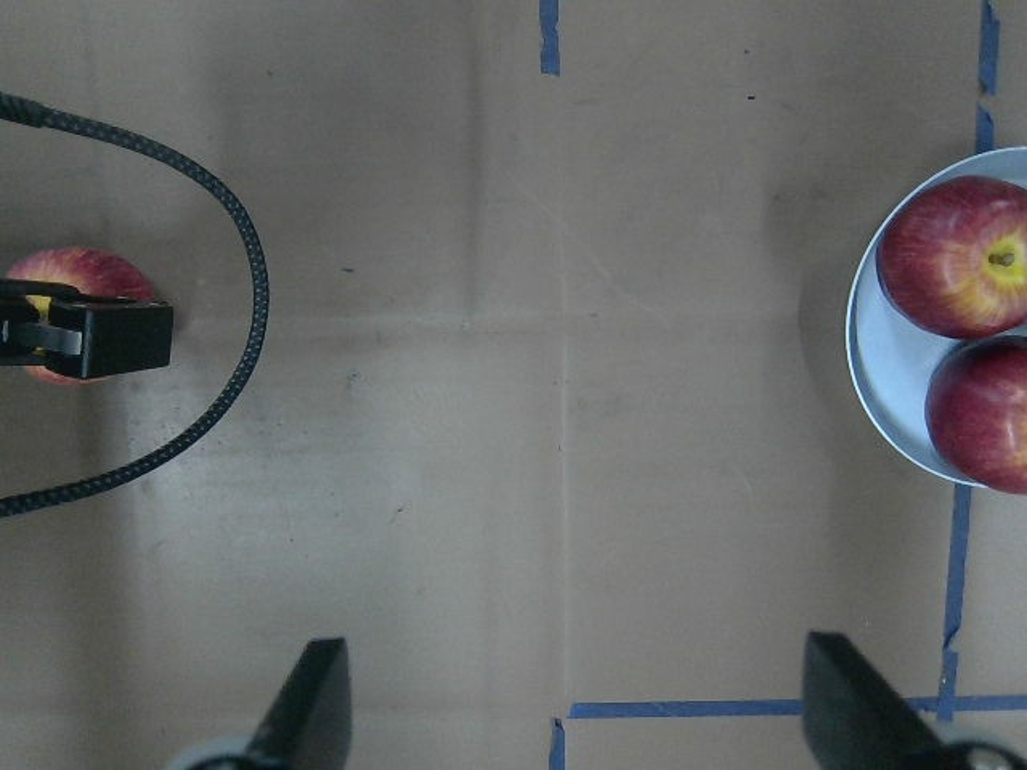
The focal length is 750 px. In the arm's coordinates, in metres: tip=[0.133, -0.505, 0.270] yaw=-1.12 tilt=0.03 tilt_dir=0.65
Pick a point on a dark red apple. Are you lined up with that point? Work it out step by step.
Dark red apple: at (953, 247)
Where the gripper would land: (544, 451)
Error right in the picture ≈ 0.188 m
Error up in the picture ≈ 0.102 m
Picture right, in the arm's axes = (cos(yaw), sin(yaw)) = (cos(-1.12), sin(-1.12)) = (0.436, -0.900)
Picture up, in the arm's axes = (-sin(yaw), cos(yaw)) = (0.900, 0.436)
Move = error right · picture right + error up · picture up = 0.188 · (0.436, -0.900) + 0.102 · (0.900, 0.436) = (0.174, -0.125) m
Goal = tip + move = (0.133, -0.505) + (0.174, -0.125) = (0.307, -0.630) m
Length of the move = √(0.174² + (-0.125)²) = 0.214 m
Lined up (within 0.02 m)? 0.214 ≥ 0.02, so no
